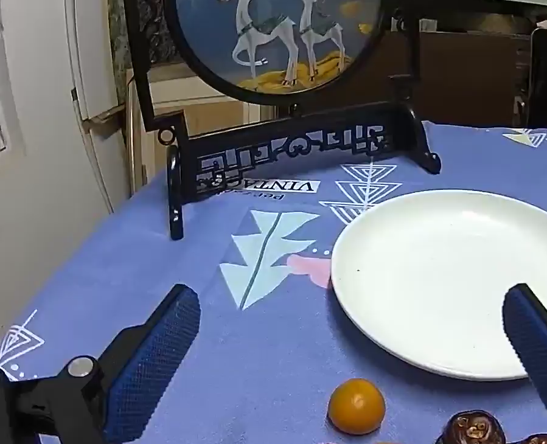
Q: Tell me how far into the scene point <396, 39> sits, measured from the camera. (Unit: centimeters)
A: roughly 107 centimeters
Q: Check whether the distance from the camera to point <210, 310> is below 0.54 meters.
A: yes
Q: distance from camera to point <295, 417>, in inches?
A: roughly 9 inches
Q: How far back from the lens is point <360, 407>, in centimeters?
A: roughly 21 centimeters
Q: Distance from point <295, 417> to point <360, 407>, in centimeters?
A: roughly 5 centimeters
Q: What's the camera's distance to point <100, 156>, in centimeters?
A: roughly 141 centimeters
